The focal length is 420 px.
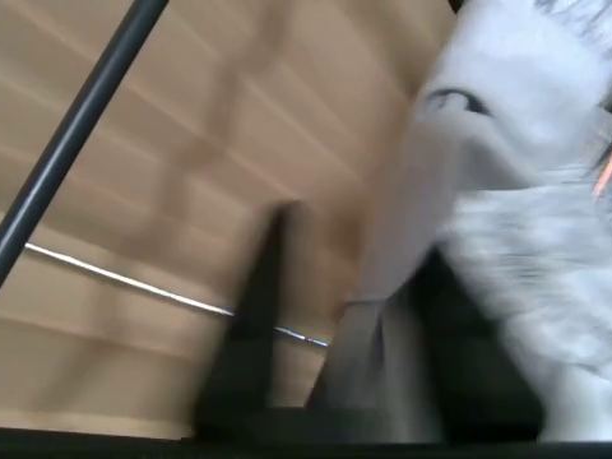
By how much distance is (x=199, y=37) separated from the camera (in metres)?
0.577

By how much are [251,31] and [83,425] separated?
2.065 feet

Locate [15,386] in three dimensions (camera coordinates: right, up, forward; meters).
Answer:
(-0.368, -0.200, 0.523)

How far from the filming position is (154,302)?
0.614 m

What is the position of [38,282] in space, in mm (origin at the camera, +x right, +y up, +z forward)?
(-324, -64, 502)

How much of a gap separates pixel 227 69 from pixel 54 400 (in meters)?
0.523

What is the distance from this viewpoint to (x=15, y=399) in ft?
1.724

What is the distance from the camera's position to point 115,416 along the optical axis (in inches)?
24.49

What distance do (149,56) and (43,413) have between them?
49.3 centimetres

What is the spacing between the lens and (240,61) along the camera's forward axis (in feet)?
2.058

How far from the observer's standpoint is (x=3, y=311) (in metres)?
0.484

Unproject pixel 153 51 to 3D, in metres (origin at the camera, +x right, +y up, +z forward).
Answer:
(-0.199, 0.232, 0.540)

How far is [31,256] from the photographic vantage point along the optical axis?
19.47 inches

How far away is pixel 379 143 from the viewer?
2.842 feet

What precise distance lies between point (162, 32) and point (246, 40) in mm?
130

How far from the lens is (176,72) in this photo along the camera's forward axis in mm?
565

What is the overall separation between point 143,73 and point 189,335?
0.400 m
